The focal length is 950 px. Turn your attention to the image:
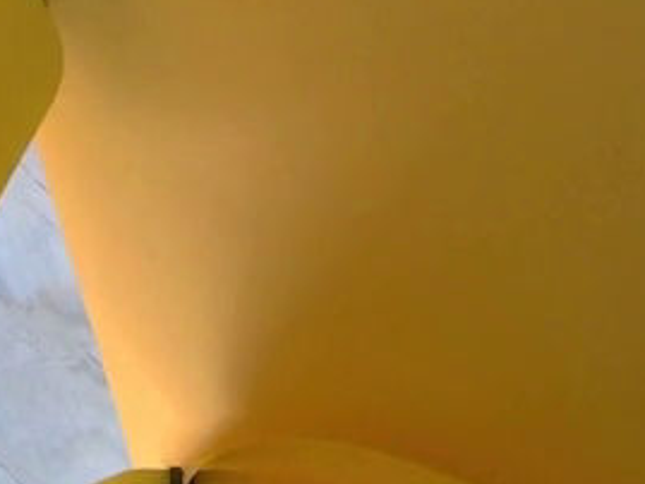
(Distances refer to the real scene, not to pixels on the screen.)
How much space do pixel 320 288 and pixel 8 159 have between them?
0.094ft

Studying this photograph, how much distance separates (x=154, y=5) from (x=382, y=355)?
3.5 cm

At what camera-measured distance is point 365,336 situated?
80mm

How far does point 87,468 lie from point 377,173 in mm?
87

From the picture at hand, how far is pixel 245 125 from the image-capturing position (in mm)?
78

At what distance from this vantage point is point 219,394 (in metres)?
0.100

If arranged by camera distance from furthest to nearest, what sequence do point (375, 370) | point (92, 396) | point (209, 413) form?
point (92, 396) → point (209, 413) → point (375, 370)

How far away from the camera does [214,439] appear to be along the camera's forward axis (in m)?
0.105

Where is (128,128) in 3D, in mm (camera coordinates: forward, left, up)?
(90, 19, 11)

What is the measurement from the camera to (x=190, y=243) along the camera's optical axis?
3.61 inches

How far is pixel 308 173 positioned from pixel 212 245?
17mm

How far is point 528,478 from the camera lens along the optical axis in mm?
75

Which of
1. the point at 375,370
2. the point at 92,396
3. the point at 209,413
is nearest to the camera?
the point at 375,370

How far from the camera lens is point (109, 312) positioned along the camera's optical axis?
111 mm

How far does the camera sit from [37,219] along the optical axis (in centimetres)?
11.4

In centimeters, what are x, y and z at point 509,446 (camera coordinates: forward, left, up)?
(7.5, -1.4, -1.5)

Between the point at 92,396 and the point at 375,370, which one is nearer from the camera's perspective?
the point at 375,370

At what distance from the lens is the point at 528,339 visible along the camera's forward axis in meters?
0.069

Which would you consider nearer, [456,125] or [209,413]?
[456,125]

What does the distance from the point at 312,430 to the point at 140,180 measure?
0.095ft

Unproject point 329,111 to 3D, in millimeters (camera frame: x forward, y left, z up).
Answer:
(71, 0, 10)

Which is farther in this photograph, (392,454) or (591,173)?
(392,454)
